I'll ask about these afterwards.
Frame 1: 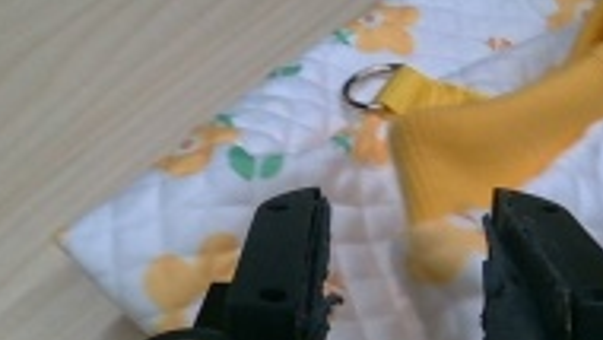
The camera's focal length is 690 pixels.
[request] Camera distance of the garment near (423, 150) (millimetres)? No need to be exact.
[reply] 147 mm
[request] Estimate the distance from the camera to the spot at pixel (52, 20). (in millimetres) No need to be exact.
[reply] 265 mm
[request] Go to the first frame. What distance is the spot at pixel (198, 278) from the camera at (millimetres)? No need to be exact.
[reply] 166 mm
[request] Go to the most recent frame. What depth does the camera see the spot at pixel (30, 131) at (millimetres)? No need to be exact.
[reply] 232 mm
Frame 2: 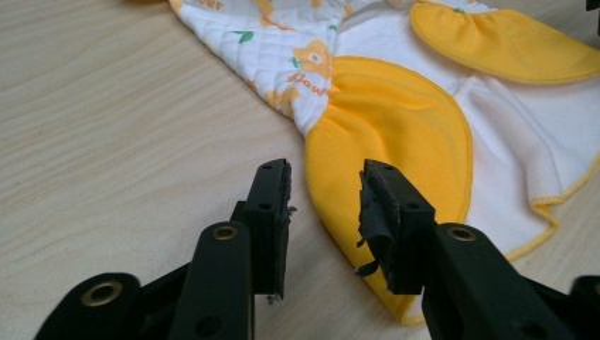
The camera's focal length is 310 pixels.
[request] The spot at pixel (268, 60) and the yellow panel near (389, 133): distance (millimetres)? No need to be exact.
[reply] 83 mm
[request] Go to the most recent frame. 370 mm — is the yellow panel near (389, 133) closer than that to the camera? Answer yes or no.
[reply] yes
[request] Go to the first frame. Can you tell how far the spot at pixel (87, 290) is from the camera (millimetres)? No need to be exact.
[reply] 198 mm
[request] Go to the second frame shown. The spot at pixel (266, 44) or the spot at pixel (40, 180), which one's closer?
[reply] the spot at pixel (40, 180)
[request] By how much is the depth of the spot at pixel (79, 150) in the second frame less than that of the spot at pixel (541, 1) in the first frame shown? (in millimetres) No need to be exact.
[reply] 104 mm
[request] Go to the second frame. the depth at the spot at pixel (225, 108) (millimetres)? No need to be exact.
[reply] 164 mm
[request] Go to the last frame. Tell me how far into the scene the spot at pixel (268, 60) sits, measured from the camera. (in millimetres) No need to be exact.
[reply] 180 mm
